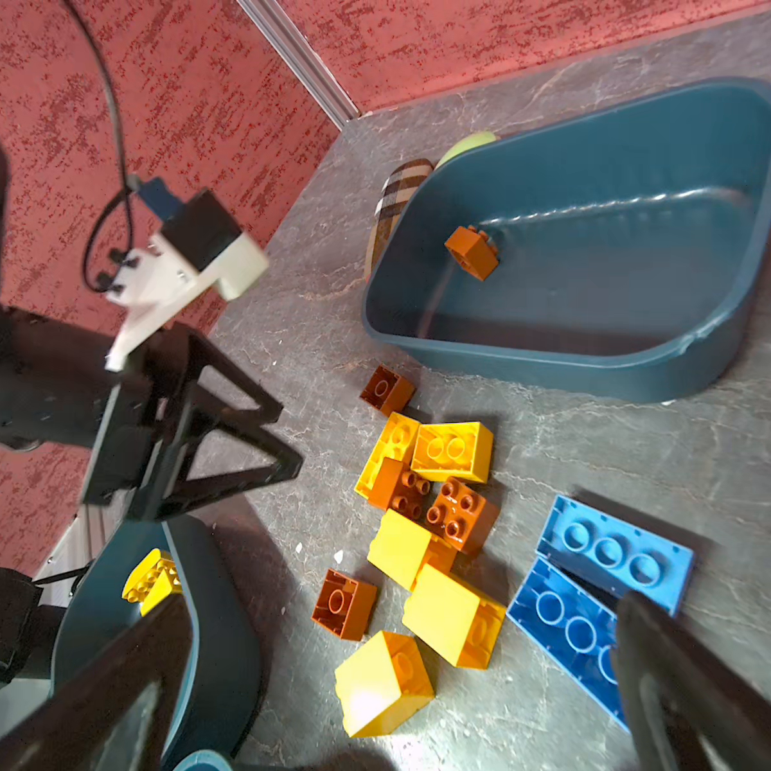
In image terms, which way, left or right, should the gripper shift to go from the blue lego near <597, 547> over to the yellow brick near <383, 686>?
left
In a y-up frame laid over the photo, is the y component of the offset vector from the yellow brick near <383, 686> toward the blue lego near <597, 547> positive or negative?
positive
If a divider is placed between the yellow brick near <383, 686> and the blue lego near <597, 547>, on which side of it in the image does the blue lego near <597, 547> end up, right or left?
right
